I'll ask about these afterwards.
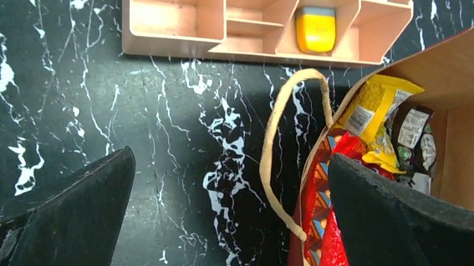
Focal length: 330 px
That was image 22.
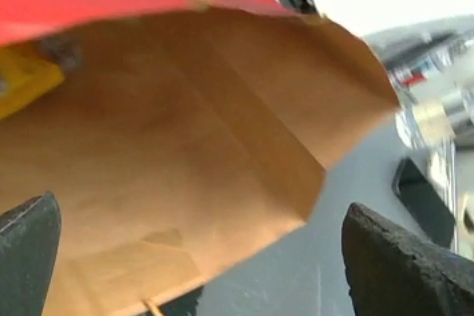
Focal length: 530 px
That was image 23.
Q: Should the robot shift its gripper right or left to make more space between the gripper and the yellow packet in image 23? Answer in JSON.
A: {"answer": "right"}
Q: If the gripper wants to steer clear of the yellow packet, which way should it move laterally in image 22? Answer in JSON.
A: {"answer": "left"}
